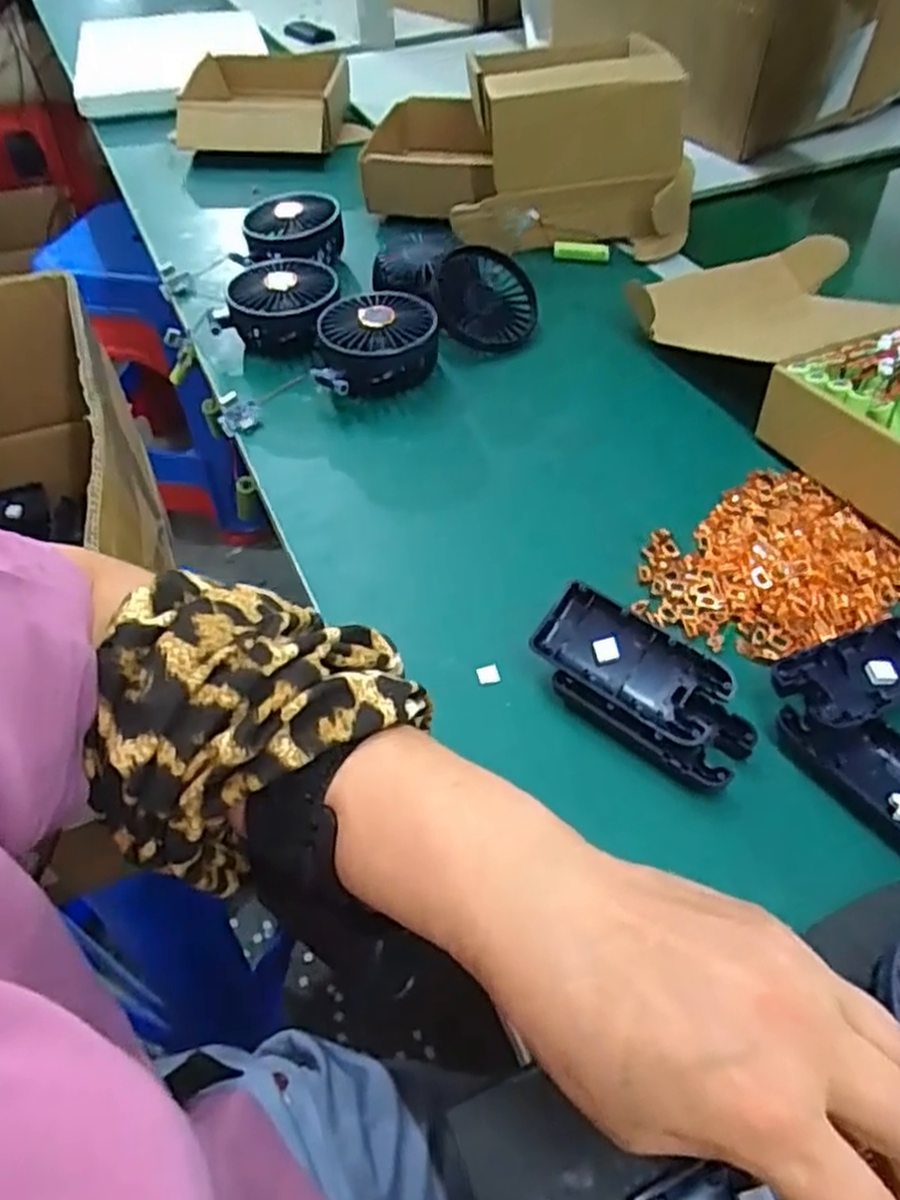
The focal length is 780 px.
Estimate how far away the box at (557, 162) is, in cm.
68.1
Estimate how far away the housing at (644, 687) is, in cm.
38.1
